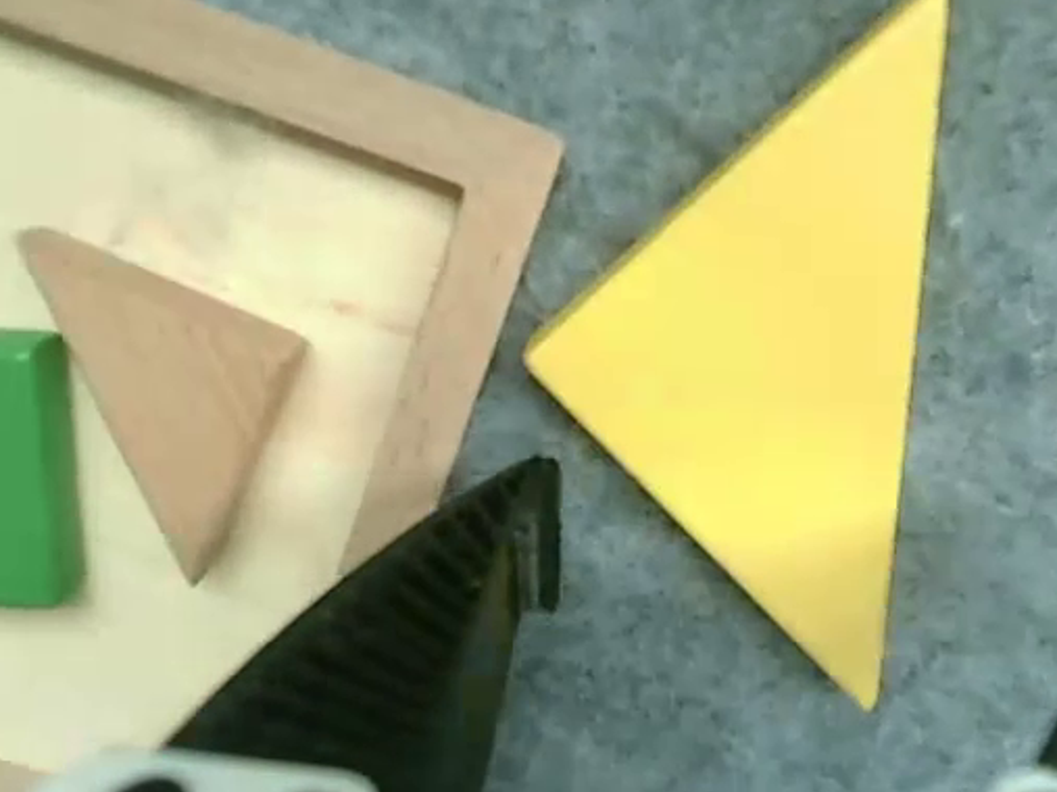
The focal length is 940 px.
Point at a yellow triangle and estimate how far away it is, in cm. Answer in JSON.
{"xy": [784, 353], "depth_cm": 11.7}
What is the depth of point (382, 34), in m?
0.12
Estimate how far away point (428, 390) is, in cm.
11.9
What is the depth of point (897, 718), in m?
0.14
